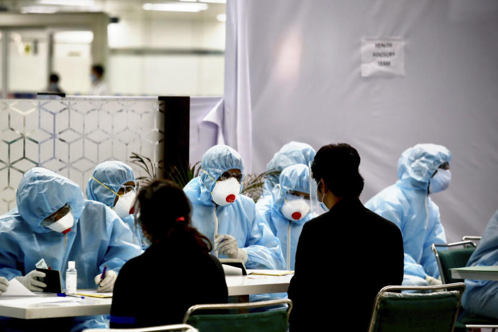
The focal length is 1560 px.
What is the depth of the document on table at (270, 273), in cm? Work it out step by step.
Opposite edges: (248, 272), (293, 273)
Actual size across the view: about 25.3 cm
Apparent size = sqrt((293 - 248)^2 + (273 - 272)^2) = 45 px
Distance from the camera = focal length * actual size / apparent size = 1560 * 25.3 / 45 = 877.1 cm
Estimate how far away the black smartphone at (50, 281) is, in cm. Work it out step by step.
Opposite edges: (35, 269), (61, 292)
Actual size across the view: about 16.1 cm
Apparent size = sqrt((61 - 35)^2 + (292 - 269)^2) = 35 px
Distance from the camera = focal length * actual size / apparent size = 1560 * 16.1 / 35 = 717.6 cm
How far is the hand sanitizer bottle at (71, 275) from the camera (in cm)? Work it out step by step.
Opposite edges: (71, 260), (71, 295)
Actual size across the view: about 16.2 cm
Apparent size = 295 - 260 = 35 px
Distance from the camera = focal length * actual size / apparent size = 1560 * 16.2 / 35 = 722.1 cm
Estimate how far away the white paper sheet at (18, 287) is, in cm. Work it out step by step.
Opposite edges: (2, 295), (36, 295)
Actual size across the view: about 15.2 cm
Apparent size = 36 - 2 = 34 px
Distance from the camera = focal length * actual size / apparent size = 1560 * 15.2 / 34 = 697.4 cm
